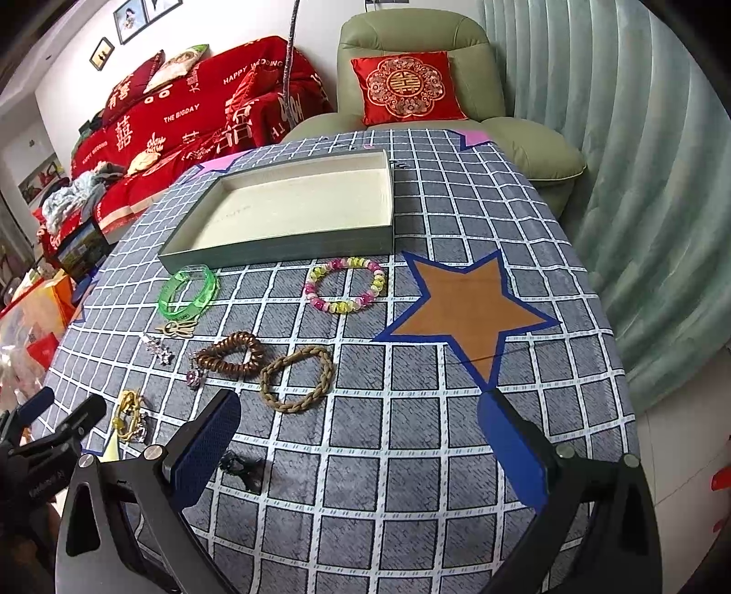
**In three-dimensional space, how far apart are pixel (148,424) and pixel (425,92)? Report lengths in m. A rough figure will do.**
It's about 1.23 m.

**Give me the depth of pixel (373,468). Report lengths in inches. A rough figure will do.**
Pixel (373,468) sits about 6 in away.

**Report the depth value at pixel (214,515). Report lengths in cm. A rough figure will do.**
Somewhere near 15 cm.

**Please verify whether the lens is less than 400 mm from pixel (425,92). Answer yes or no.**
No

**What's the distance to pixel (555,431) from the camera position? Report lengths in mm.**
The depth is 155 mm.

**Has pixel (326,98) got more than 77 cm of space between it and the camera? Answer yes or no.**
Yes

